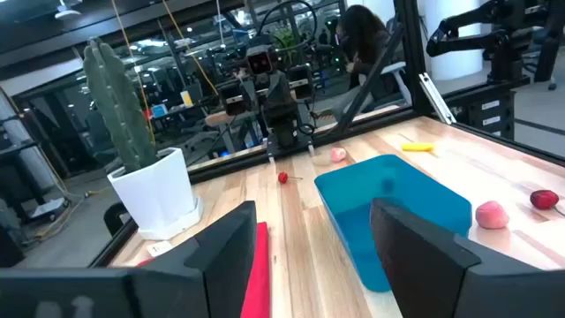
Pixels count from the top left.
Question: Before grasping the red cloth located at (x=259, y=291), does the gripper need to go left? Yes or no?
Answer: yes

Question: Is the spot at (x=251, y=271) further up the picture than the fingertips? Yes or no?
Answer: no

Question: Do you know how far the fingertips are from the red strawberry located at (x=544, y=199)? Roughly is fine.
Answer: about 372 millimetres

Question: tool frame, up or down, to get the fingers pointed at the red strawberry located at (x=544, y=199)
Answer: down

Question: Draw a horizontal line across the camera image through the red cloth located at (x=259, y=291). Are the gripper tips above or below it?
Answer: above

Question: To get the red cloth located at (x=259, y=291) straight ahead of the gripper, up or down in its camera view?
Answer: down

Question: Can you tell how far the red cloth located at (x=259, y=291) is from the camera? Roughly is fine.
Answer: about 339 millimetres

